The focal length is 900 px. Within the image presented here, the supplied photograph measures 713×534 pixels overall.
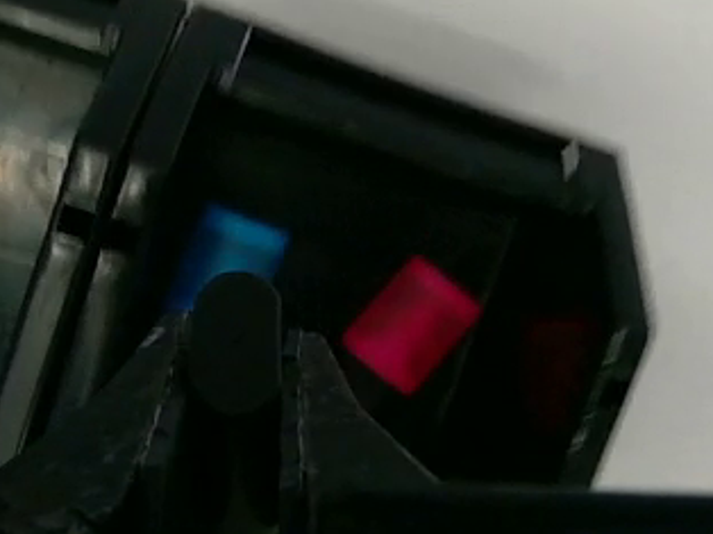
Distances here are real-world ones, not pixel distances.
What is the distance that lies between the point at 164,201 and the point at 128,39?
4.1 cm

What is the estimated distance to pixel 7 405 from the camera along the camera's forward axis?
0.18m

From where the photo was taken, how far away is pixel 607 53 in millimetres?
271

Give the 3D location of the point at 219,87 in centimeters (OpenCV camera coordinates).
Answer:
(-3.3, -4.2, 20.8)

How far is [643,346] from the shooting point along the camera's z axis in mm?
201

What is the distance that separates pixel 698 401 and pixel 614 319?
109 mm

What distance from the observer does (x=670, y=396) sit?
0.29 metres

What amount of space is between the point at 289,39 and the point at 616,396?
0.380 ft

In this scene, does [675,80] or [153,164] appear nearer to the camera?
[153,164]

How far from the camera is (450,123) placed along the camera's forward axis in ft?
0.76

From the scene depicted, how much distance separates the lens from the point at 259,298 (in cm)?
12.3

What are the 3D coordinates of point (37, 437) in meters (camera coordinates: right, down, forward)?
(-0.068, 0.036, 0.185)

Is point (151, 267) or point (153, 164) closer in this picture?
point (153, 164)

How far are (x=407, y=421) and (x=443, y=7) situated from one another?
0.405ft

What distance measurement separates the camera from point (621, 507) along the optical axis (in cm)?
3.5

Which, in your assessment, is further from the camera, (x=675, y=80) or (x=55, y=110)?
(x=675, y=80)

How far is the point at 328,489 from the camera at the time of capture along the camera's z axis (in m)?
0.08

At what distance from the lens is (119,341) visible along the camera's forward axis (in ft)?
0.63

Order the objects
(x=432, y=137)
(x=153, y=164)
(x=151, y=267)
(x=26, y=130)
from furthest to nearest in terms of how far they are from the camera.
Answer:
(x=26, y=130) → (x=432, y=137) → (x=151, y=267) → (x=153, y=164)

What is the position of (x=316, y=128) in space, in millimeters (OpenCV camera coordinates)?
(-10, -35, 222)

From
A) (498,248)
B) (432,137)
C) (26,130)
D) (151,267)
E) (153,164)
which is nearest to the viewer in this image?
(153,164)

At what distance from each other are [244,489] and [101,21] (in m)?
0.13

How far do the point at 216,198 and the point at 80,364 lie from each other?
0.280ft
